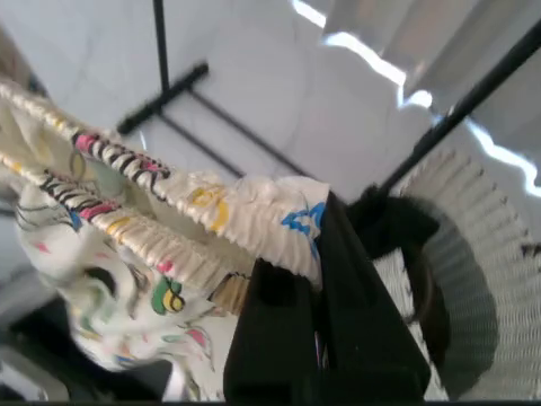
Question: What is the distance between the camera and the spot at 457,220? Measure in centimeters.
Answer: Close to 84.6 centimeters.

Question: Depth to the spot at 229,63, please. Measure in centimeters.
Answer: It's roughly 131.4 centimeters from the lens.

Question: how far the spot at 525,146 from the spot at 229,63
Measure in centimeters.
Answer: That's roughly 114.2 centimeters.

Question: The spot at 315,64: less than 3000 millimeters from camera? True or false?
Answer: True

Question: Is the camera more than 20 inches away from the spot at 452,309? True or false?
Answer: True

